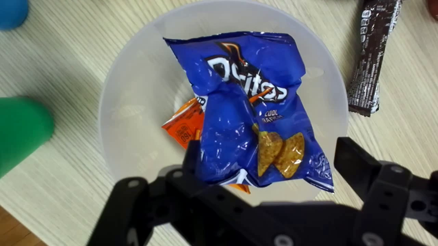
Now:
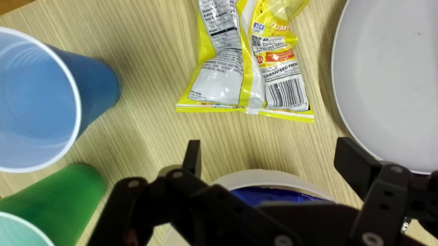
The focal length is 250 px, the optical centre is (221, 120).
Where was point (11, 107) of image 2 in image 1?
out of view
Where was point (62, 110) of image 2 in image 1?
out of view
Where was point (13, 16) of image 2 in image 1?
out of view
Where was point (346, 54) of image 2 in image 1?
out of view
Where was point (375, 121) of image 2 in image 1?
out of view
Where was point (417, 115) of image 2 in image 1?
out of view
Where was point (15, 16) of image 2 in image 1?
out of view
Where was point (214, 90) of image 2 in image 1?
out of view
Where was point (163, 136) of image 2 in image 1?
[92, 39]
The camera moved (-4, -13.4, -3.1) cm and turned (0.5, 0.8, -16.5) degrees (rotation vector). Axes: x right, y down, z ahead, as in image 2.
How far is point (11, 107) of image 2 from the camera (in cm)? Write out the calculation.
Same point in image 1: out of view, so can't triangulate
Estimated depth ≈ 19.9 cm
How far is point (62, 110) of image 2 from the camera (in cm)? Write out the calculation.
Same point in image 1: out of view, so can't triangulate
Estimated depth ≈ 24.2 cm
